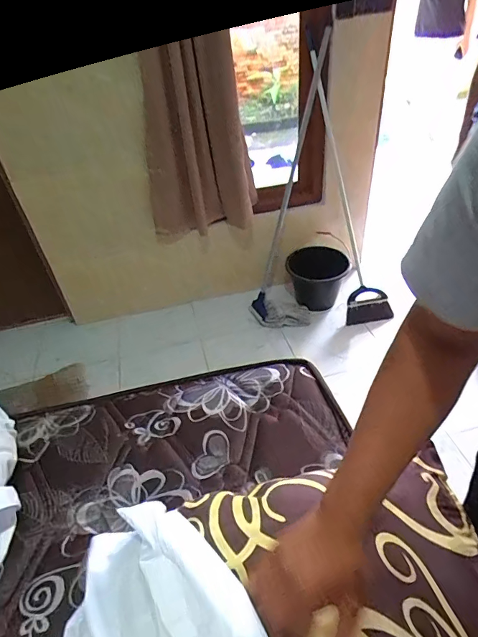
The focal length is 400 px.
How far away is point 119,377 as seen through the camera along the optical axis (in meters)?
1.823

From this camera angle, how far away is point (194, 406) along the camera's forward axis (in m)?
0.881

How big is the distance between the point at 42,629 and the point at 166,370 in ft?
4.349

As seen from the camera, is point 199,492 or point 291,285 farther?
point 291,285

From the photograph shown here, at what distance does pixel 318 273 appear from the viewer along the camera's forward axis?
183.5 cm

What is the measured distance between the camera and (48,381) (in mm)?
1673

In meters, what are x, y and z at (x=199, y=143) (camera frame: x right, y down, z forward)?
(-0.129, -0.575, 1.317)

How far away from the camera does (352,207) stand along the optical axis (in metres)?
1.764

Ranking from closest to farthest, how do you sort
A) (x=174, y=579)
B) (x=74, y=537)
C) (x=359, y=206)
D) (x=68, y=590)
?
1. (x=174, y=579)
2. (x=68, y=590)
3. (x=74, y=537)
4. (x=359, y=206)

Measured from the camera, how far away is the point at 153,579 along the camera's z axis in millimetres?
505

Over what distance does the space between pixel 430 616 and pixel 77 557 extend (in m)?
0.537

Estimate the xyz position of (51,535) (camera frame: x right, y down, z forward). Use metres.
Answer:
(-0.331, 0.383, 0.705)

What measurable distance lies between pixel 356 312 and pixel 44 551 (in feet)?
4.826

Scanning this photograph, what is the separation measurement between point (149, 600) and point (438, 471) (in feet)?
1.548

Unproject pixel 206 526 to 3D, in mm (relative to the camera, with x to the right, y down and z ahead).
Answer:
(-46, 291, 560)

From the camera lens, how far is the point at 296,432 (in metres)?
0.824

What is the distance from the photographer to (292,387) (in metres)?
0.903

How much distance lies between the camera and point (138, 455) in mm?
805

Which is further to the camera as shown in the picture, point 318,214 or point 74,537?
point 318,214

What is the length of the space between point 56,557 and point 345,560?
0.508 metres

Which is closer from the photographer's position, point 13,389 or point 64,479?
point 64,479

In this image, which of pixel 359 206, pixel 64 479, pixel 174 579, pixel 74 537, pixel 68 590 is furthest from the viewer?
pixel 359 206

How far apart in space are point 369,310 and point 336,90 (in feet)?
2.909
